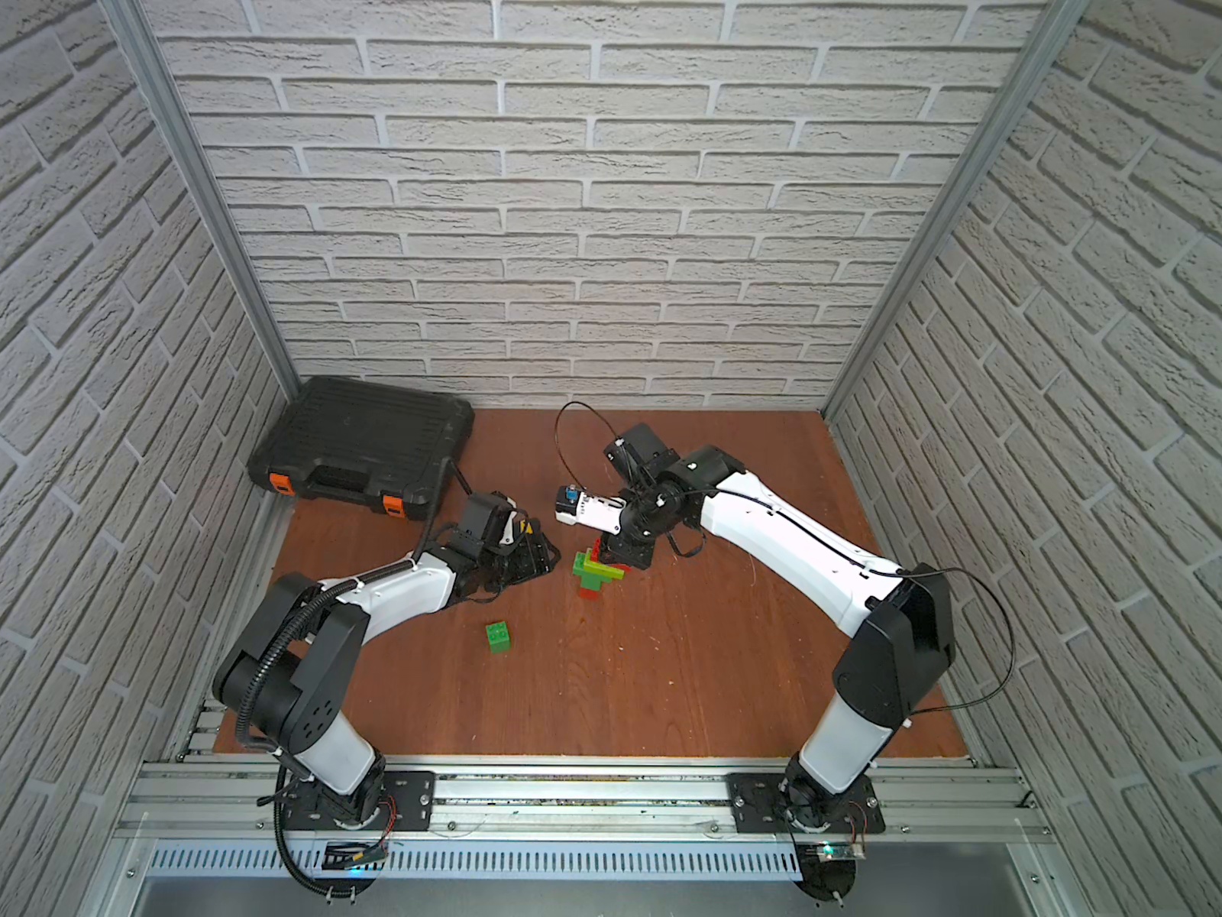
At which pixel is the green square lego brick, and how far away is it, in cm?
(498, 633), 87.4 cm
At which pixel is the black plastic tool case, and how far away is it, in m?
(389, 449), 1.075 m
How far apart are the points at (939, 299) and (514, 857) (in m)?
1.089
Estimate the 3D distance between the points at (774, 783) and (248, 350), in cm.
113.9
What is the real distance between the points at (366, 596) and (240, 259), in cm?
73.9
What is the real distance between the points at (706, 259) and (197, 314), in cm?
86.8
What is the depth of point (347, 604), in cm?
49.7
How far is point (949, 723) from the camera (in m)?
0.855
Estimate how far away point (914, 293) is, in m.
1.003
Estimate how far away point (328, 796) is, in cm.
69.1
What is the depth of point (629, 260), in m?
1.002
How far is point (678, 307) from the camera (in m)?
1.079
